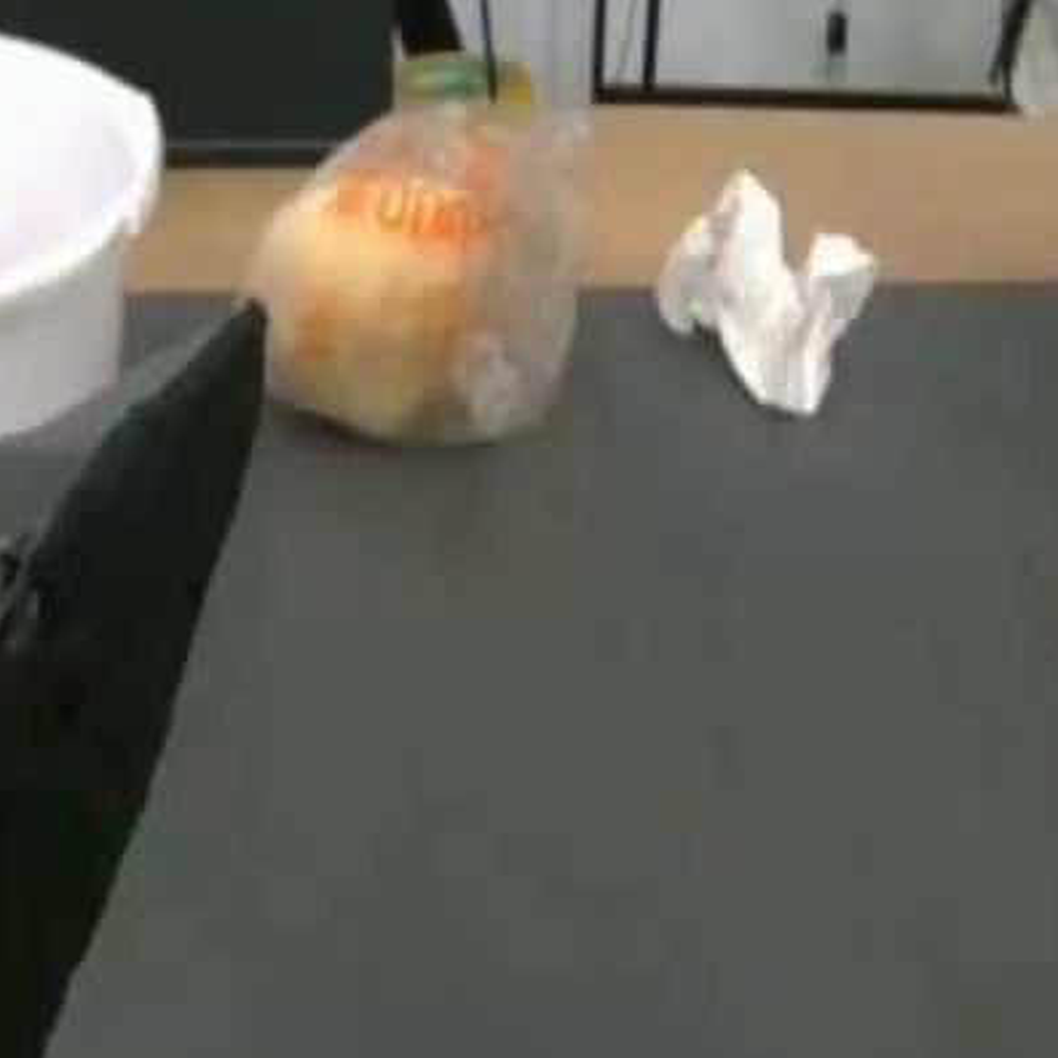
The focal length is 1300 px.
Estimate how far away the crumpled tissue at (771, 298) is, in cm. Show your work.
True size ~ 6.9 cm
Edge pixels: (679, 238), (838, 342)
Size in pixels = sqrt((838 - 679)**2 + (342 - 238)**2) = 190 px
Distance from the camera = focal length * true size / size in pixels = 1300 * 6.9 / 190 = 47.2 cm
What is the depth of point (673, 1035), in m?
0.244
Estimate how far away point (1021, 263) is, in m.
0.631
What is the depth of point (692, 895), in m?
0.272
